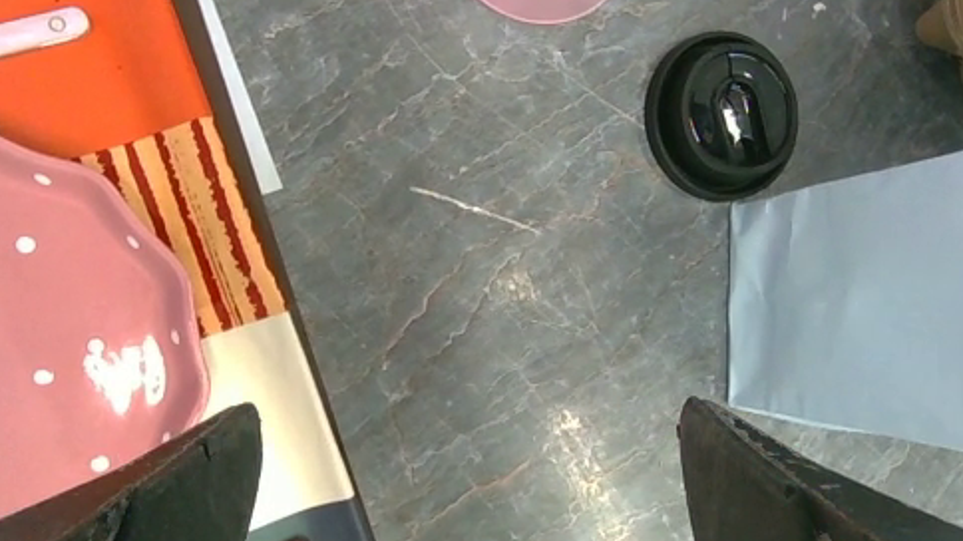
<question>Teleop here — fingers closer to the black lid or the pink dotted plate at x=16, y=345?
[1] the pink dotted plate
[2] the black lid</question>
<answer>[1] the pink dotted plate</answer>
